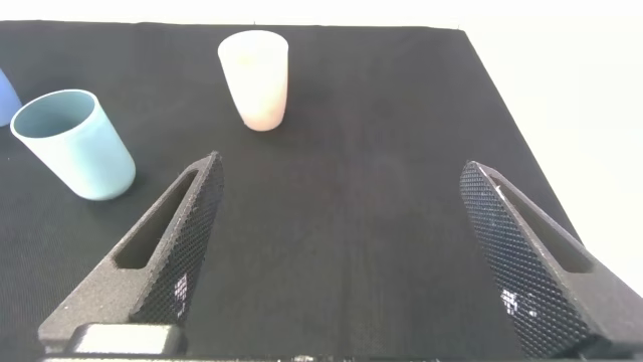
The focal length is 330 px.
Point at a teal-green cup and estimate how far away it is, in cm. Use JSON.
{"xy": [75, 143], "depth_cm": 29.2}
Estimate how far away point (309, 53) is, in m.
0.557
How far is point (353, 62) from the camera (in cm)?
54.1
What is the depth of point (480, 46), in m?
0.579
